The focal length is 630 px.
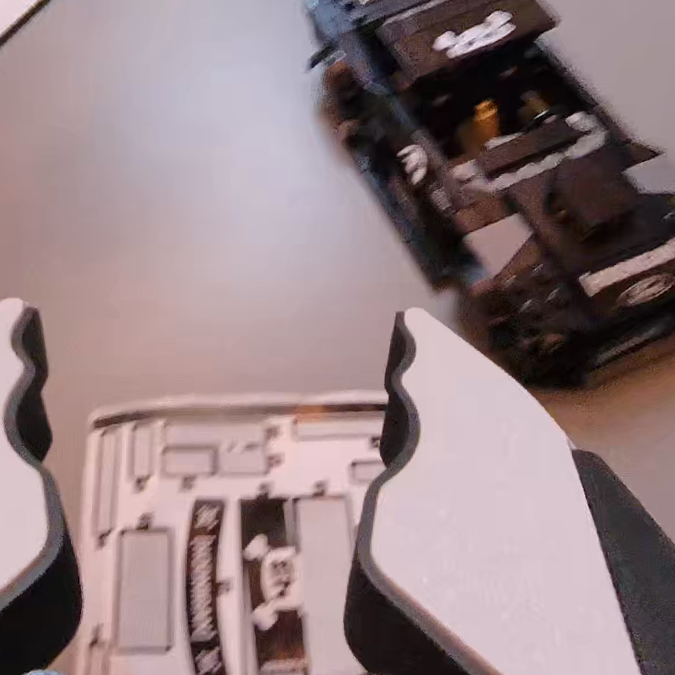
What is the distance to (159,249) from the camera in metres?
0.219

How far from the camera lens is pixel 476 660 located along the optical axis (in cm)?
6.5

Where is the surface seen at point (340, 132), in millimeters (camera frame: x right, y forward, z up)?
(-2, 241, 76)

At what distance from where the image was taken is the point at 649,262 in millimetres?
190

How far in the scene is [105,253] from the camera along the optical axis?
0.711ft

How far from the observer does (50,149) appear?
0.769 ft

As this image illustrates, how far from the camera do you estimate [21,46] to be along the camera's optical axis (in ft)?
0.839

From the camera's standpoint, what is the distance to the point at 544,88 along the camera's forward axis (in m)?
0.226

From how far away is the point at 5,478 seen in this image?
2.94 inches

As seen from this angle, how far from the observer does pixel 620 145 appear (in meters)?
0.207
